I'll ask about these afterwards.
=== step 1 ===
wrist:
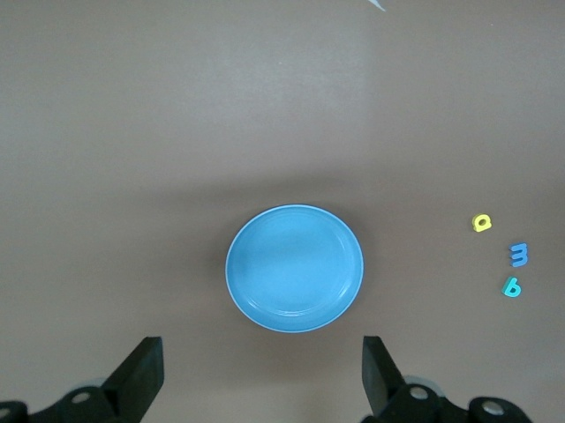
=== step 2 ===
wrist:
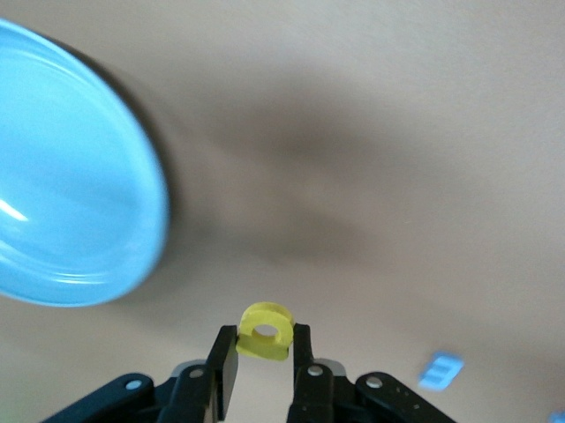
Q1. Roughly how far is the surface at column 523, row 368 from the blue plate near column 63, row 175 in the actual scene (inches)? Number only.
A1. 15.7

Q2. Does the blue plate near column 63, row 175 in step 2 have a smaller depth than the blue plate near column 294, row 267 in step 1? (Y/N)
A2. Y

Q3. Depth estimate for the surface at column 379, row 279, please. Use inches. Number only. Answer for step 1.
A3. 20.9

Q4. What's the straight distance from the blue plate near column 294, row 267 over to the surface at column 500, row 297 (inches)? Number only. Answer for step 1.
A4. 13.4

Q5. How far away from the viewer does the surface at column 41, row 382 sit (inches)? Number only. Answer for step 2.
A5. 14.0

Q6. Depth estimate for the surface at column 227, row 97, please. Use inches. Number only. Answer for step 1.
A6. 17.7

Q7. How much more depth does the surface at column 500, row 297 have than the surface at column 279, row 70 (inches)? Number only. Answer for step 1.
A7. 4.1

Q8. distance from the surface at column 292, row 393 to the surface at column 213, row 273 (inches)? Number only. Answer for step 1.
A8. 10.0

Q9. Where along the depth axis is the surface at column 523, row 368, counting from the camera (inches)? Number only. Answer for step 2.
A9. 11.4

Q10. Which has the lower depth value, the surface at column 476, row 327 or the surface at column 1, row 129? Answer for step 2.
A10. surface at column 1, row 129

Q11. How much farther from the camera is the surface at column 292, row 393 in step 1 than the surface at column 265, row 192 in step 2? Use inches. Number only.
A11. 13.2

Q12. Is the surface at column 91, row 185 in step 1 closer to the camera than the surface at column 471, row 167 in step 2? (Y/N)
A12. N

